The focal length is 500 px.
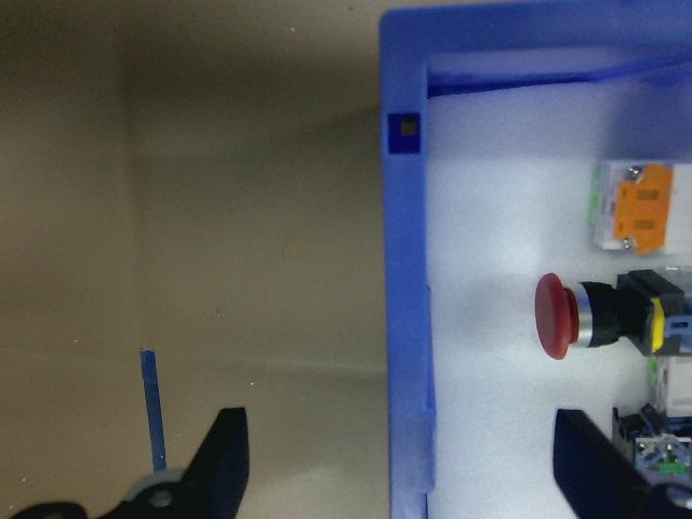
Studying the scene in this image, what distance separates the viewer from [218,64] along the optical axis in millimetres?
264

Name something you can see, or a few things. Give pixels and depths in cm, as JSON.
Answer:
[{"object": "red mushroom button", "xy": [557, 316], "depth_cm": 21.8}]

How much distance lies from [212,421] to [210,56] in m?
0.219

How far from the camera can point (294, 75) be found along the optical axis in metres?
0.260

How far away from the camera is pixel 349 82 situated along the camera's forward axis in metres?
0.257

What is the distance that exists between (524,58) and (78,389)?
0.330 meters

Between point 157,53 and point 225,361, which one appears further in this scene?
point 225,361

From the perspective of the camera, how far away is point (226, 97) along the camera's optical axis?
268 millimetres

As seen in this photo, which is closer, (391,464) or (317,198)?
(391,464)

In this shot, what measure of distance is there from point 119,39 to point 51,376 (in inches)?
8.60

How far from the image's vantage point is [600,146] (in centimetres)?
22.9

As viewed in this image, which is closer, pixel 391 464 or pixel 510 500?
pixel 391 464

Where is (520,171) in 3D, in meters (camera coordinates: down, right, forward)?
(-0.042, 0.081, 0.238)

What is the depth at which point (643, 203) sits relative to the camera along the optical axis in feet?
0.673

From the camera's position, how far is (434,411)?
15.4cm

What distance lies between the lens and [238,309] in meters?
0.299

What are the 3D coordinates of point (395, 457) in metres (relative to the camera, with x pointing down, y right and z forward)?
(0.062, 0.014, 0.157)

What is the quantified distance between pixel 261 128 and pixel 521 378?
0.193m
